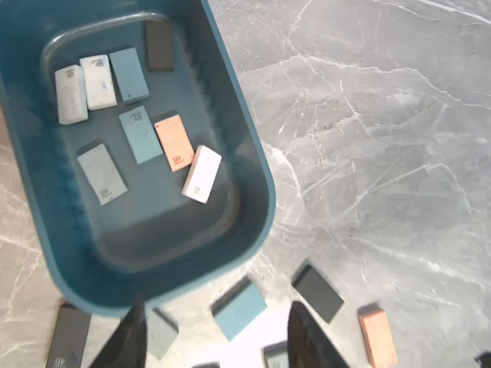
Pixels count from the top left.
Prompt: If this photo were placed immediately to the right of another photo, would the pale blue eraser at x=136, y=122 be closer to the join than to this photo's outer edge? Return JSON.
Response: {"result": "yes"}

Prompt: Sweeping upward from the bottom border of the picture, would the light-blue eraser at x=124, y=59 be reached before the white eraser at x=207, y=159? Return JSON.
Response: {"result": "no"}

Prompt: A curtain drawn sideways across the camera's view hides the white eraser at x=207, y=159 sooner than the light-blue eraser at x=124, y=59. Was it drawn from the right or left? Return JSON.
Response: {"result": "right"}

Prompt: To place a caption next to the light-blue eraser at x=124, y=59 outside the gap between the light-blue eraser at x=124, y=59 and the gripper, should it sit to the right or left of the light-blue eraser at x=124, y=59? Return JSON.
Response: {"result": "left"}

